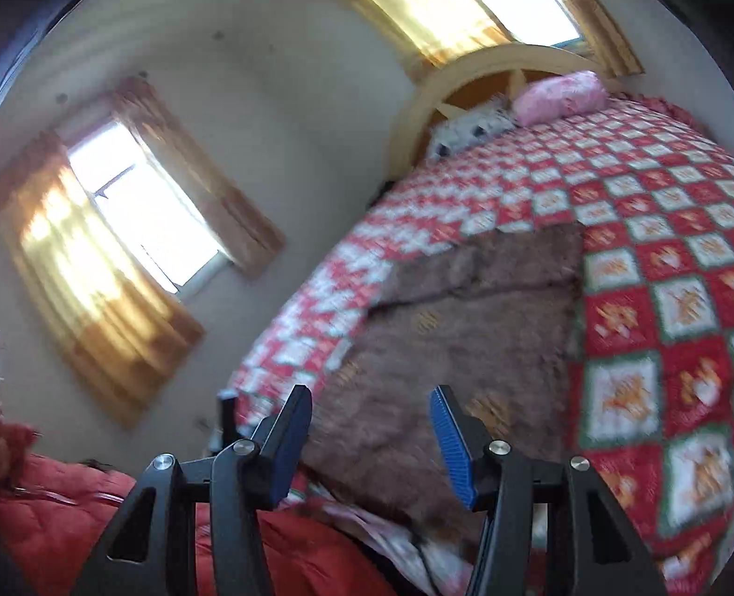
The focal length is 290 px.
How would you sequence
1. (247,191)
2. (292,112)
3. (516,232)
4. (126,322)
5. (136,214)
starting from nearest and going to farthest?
(516,232), (126,322), (136,214), (247,191), (292,112)

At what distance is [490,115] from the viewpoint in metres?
1.30

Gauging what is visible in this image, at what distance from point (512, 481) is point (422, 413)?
30.3 centimetres

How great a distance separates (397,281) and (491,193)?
42.0cm

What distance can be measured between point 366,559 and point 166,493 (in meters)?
0.28

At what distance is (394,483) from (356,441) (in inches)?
4.01

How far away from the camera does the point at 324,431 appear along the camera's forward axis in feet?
1.41

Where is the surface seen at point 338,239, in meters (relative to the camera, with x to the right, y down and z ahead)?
(-0.231, -0.475, 2.302)

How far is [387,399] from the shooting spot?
0.40 meters

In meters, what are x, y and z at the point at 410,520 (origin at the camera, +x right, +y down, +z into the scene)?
(0.048, 0.239, 0.239)

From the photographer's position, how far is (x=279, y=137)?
204.2cm

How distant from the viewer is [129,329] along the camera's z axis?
117.2 cm

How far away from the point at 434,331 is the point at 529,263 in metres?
0.19

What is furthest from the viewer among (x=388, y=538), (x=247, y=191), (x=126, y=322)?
(x=247, y=191)

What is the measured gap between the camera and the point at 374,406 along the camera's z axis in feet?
1.33

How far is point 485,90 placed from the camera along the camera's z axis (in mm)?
1366

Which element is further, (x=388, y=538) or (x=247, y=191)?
(x=247, y=191)

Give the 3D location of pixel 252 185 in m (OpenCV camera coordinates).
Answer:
(-0.818, -0.817, 1.827)

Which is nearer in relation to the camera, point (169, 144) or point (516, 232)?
point (516, 232)

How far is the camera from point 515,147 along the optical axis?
0.98 meters

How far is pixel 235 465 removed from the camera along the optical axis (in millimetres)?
62

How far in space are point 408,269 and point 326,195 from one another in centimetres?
187.3

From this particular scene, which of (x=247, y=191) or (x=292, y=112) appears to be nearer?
(x=247, y=191)
